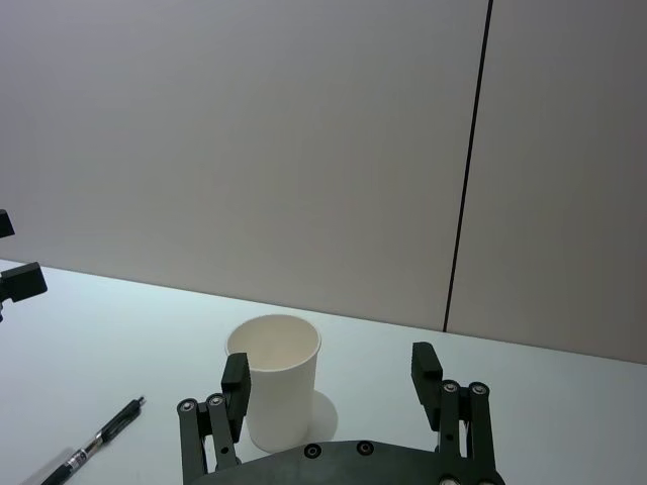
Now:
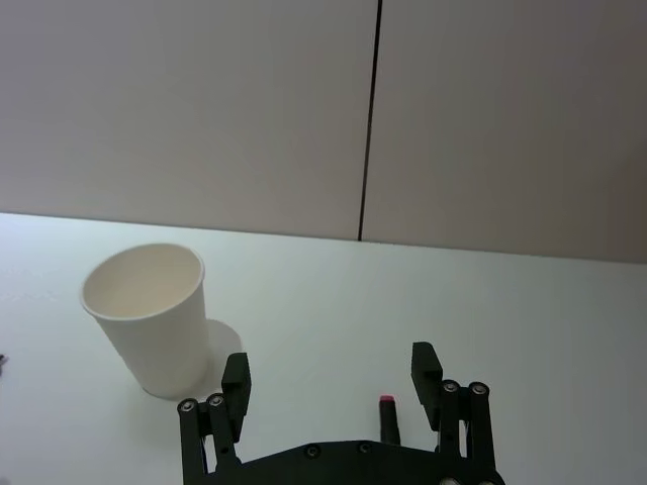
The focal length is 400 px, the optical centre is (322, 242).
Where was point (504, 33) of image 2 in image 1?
[579, 143]
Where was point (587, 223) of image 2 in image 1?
out of view
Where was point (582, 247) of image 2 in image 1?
out of view
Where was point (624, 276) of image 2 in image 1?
out of view
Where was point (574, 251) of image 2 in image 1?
out of view
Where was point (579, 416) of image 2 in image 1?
out of view
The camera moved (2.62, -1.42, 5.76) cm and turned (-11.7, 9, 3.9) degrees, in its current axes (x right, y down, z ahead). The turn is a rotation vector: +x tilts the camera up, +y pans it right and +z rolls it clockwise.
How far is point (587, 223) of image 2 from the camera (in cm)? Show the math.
Same point in image 1: out of view, so can't triangulate
Depth by eye ≈ 45.8 cm
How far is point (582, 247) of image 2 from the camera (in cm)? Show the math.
Same point in image 1: out of view, so can't triangulate
Depth by eye ≈ 47.8 cm
